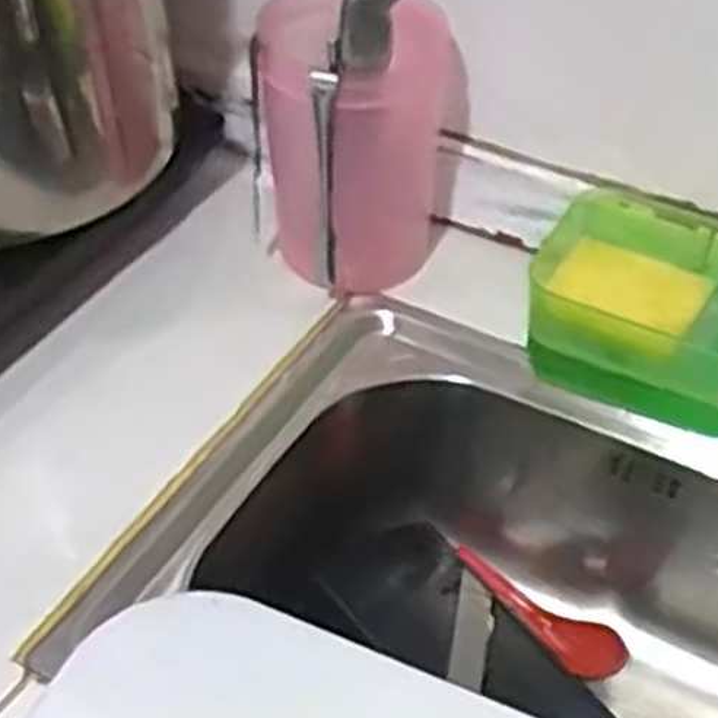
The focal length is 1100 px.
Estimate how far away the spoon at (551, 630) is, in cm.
78.1
